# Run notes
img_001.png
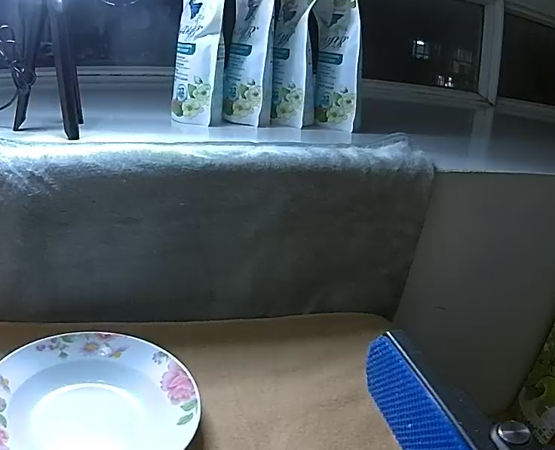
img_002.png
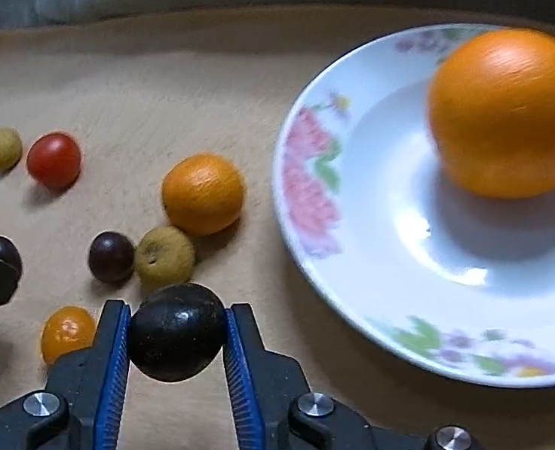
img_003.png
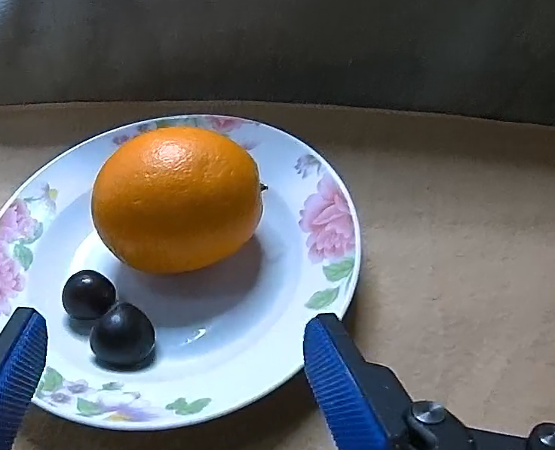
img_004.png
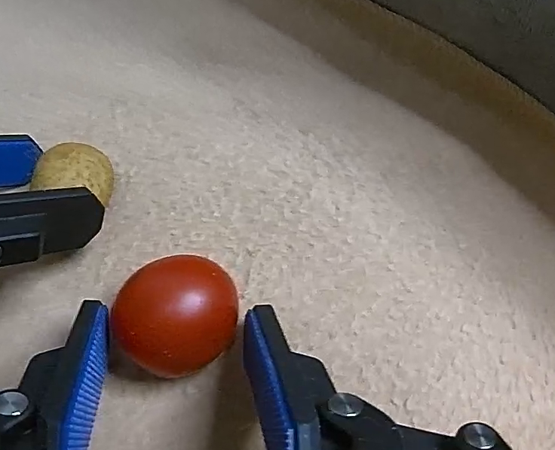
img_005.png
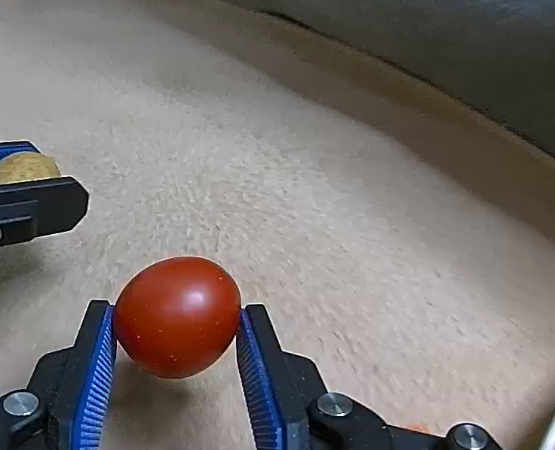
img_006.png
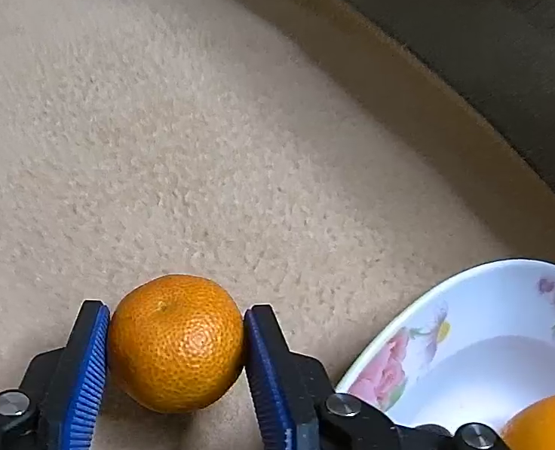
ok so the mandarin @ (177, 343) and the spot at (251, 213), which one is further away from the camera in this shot spot at (251, 213)
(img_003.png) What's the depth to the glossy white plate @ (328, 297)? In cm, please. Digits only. 17.8
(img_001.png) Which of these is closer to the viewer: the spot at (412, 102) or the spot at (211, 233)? spot at (211, 233)
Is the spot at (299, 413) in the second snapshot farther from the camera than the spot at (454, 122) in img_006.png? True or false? False.
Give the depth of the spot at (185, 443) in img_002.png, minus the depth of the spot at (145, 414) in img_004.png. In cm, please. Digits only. 3.6
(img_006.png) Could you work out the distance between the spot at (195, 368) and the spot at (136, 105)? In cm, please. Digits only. 10.6
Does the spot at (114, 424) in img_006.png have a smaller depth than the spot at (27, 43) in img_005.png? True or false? True.
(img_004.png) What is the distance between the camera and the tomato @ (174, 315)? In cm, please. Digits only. 10.4
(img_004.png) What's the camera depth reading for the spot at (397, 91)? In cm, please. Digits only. 16.9
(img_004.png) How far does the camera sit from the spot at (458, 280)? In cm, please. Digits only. 13.9
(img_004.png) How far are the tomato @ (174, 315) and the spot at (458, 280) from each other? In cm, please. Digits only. 8.9
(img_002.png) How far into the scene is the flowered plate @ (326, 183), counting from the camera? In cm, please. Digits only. 18.4
